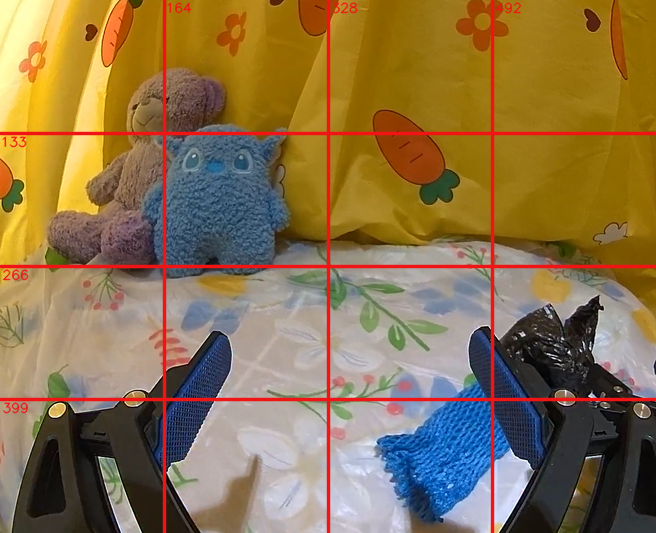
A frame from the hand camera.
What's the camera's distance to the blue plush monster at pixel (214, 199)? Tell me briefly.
It's 35.9 cm away.
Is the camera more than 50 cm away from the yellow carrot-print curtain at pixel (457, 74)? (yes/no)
no
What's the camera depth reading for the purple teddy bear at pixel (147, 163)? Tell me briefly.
Close to 44.0 cm.
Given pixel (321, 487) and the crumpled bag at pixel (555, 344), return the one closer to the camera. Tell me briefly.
Pixel (321, 487) sits closer.
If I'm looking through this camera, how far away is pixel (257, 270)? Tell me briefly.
About 40.5 cm from the camera.
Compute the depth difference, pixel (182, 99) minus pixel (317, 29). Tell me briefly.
6.7 cm farther.
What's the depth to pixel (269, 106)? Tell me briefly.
It's 41.2 cm away.
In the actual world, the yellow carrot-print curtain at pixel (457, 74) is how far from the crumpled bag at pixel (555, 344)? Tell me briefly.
Roughly 36.5 cm.
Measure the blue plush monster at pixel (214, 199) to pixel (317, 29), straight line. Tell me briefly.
It comes to 28.1 cm.
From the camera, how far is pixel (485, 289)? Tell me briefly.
About 36.8 cm from the camera.
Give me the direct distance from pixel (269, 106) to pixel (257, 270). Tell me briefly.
23.6 cm or so.
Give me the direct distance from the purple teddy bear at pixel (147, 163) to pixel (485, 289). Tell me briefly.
Around 54.7 cm, point to point.
